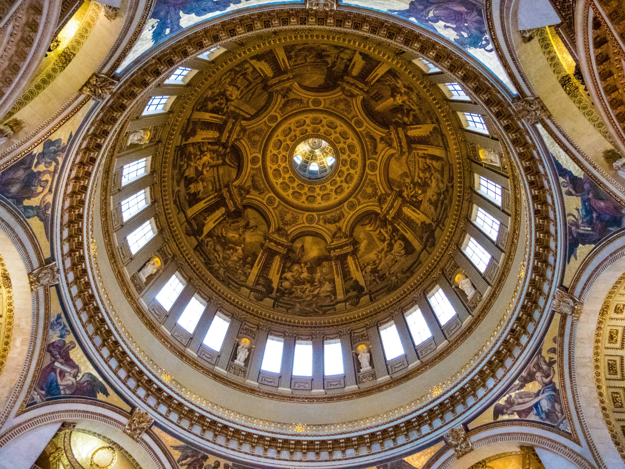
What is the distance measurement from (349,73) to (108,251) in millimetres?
17864

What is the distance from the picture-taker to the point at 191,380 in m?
21.5

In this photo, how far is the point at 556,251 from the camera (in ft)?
52.6

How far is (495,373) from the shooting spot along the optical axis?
1833cm

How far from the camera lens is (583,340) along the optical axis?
618 inches

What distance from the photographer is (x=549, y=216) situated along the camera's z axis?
1596 cm

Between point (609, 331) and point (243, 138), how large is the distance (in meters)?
24.9

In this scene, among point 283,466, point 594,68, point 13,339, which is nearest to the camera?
point 594,68

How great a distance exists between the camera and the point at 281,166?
34.4 metres

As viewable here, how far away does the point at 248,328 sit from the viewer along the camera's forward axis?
1082 inches

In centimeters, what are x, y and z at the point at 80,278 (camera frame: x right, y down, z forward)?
(-925, 175, 1748)

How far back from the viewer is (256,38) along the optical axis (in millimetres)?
23281

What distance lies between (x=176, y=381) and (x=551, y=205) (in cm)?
1757

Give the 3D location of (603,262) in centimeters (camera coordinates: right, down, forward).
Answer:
(955, 92, 1437)

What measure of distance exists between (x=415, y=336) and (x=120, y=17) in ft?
68.1

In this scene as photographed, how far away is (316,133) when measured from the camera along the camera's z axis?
111 ft

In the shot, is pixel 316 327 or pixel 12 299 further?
pixel 316 327

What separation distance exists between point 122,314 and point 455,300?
56.6 ft

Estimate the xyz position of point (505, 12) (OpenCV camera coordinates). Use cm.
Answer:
(502, -579, 1141)

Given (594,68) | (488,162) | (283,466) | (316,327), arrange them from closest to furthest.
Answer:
(594,68)
(283,466)
(488,162)
(316,327)

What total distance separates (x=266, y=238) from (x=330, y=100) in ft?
36.3

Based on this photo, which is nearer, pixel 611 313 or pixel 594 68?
pixel 594 68

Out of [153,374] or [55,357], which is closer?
[55,357]
